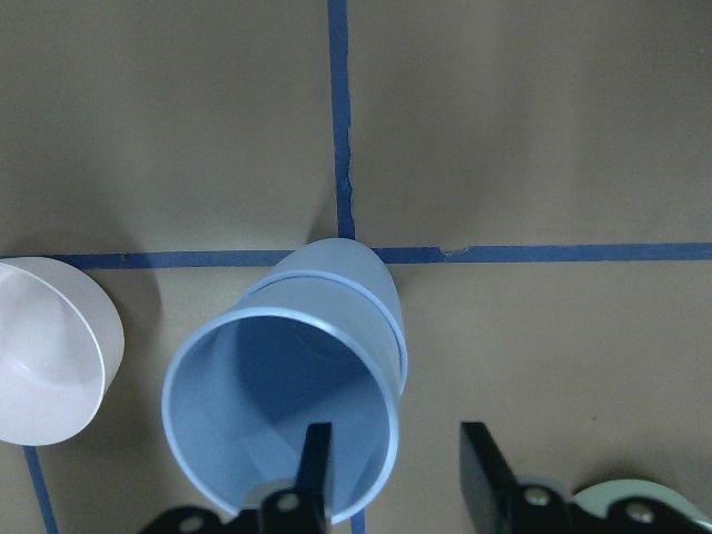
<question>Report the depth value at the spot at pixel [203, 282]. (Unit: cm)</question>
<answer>31.7 centimeters</answer>
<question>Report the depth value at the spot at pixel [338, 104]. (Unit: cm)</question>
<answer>27.8 centimeters</answer>
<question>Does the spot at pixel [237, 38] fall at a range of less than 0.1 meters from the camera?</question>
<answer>nope</answer>
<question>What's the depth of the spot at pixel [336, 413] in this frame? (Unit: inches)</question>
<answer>9.2 inches</answer>
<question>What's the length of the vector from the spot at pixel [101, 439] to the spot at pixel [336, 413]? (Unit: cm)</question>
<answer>22.2 centimeters</answer>
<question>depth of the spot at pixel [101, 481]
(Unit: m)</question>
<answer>0.375 meters</answer>
